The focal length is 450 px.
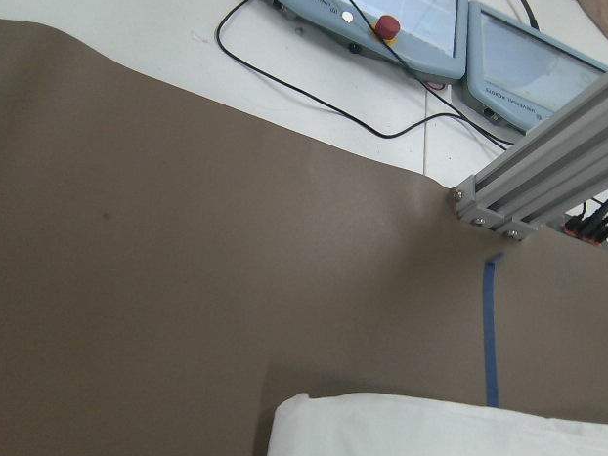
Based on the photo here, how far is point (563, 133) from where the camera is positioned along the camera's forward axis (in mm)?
288

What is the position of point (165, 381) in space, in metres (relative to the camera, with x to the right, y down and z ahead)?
(-0.074, 0.082, 0.243)

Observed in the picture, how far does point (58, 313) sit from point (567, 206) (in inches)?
13.68

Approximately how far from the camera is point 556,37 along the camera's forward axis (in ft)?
2.722

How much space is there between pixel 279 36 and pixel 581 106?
15.16 inches

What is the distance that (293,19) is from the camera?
0.590m

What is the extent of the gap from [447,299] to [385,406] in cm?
10.1

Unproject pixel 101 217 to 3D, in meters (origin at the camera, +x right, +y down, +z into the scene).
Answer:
(-0.120, -0.006, 0.269)

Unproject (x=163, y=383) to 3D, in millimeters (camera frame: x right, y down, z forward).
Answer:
(-75, 83, 242)

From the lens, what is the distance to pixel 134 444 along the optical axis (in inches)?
8.86

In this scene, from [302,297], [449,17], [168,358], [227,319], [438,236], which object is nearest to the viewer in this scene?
[168,358]

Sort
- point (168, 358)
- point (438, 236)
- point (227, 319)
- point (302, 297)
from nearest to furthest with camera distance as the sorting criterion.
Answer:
point (168, 358), point (227, 319), point (302, 297), point (438, 236)

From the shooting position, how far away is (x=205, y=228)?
0.290 meters

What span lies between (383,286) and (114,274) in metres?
0.175

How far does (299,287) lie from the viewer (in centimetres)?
29.5

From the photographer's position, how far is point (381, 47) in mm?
582

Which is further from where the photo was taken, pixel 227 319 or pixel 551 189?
pixel 551 189

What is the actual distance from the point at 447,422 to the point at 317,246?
0.139 metres

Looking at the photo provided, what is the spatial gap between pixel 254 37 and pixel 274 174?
0.296 metres

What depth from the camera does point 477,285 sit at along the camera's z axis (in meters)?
0.351

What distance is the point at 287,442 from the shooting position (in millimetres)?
241

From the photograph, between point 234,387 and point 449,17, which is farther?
point 449,17
